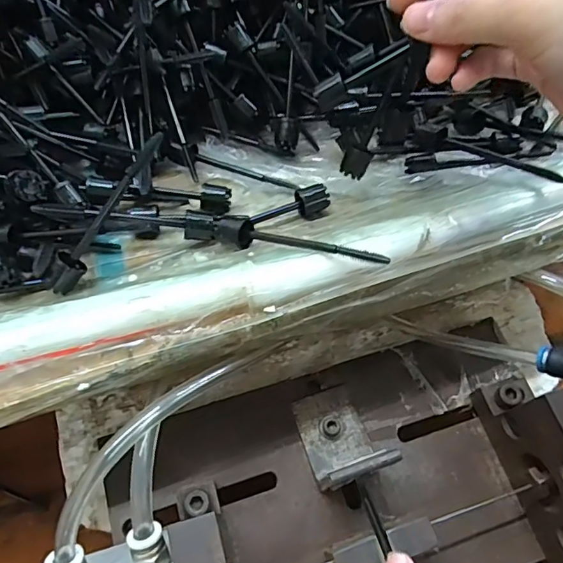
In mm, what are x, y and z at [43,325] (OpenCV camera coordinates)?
(-100, 18, 216)

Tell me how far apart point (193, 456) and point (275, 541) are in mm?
62

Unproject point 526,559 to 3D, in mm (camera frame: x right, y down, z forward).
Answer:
(128, 146, 268)

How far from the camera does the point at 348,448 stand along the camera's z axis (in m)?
0.281

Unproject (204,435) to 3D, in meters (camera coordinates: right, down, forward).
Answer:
(-0.043, 0.087, 0.287)

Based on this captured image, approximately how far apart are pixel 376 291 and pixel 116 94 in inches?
7.90

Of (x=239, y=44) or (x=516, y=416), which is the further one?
(x=239, y=44)

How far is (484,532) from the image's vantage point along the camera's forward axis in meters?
0.271

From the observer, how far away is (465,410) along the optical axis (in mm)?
299

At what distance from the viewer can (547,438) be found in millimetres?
241

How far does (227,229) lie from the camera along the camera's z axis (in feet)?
0.822

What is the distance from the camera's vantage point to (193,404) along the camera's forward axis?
0.309m

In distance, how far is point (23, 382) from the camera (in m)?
0.211

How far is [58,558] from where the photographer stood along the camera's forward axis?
0.197m

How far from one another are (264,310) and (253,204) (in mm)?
86

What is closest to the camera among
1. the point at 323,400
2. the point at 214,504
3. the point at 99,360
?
the point at 99,360

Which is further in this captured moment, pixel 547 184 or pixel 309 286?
pixel 547 184

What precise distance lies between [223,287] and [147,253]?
6.4 centimetres

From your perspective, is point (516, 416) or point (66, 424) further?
point (66, 424)

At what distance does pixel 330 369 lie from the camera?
0.304m

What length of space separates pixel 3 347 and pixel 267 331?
0.111m

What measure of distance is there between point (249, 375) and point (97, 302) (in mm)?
124

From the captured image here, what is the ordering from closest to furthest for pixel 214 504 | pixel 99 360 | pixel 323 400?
pixel 99 360, pixel 214 504, pixel 323 400
